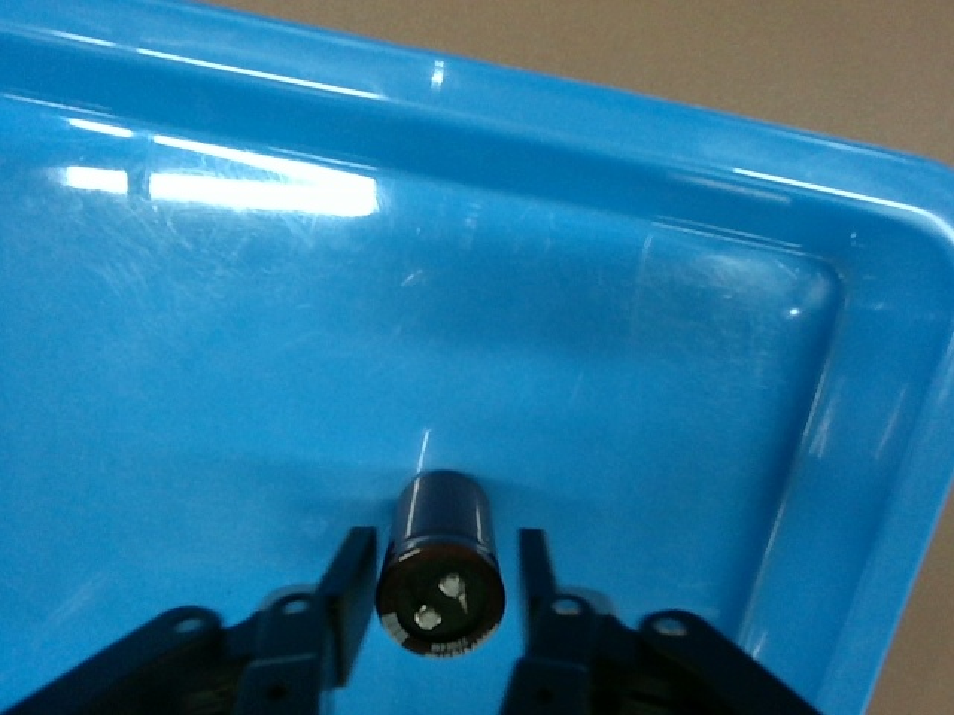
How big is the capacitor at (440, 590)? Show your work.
Physical size ≈ 5.2 cm
Edge pixels: (440, 471), (440, 656)
Size in the image = 656 - 471 = 185 px
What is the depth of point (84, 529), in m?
0.176
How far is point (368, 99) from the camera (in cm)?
12.8
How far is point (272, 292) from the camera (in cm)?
16.3
